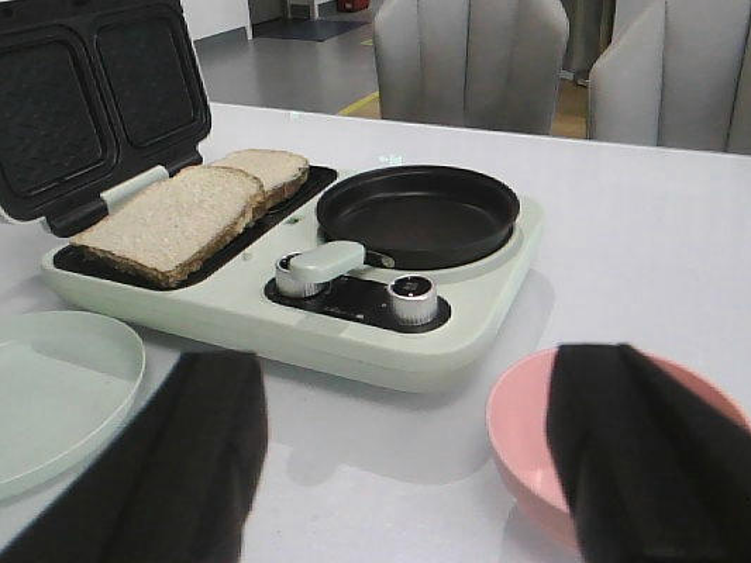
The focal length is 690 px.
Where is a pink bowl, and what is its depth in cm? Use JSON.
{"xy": [517, 400], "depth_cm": 38.8}
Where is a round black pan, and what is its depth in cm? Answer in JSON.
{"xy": [427, 217], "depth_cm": 58.5}
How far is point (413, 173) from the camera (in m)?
0.62
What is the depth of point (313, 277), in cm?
42.5
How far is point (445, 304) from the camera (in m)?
0.45
